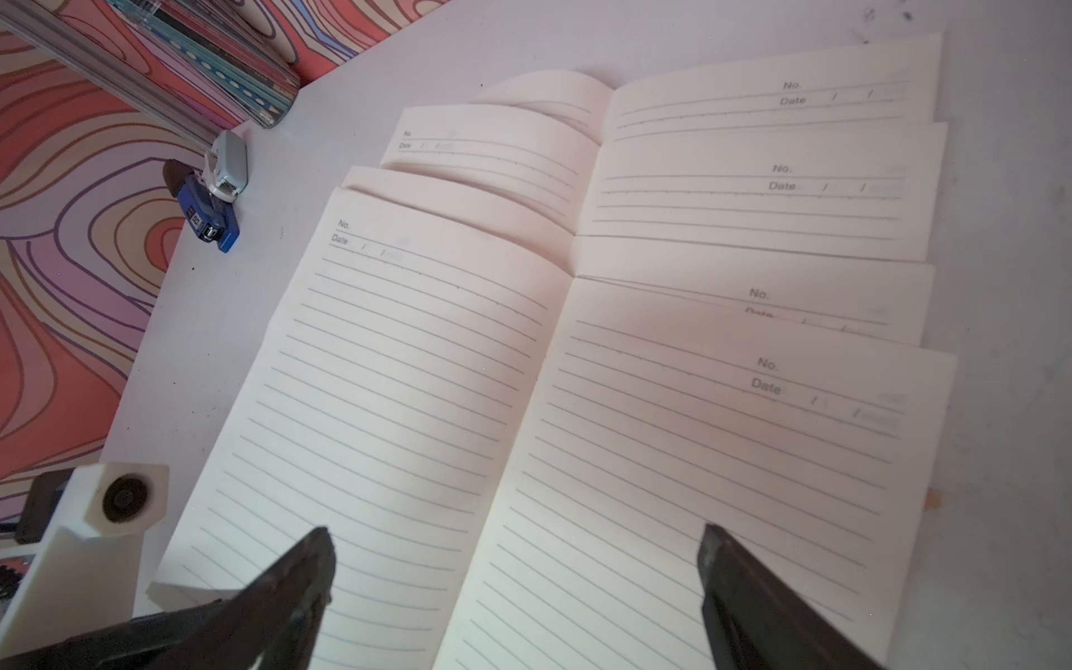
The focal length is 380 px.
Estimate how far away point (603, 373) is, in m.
0.188
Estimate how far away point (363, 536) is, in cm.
18.6
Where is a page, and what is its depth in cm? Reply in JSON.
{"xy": [765, 426], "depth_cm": 15.1}
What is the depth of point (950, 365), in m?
0.132
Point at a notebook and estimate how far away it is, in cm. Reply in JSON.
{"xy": [522, 392], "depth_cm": 20.5}
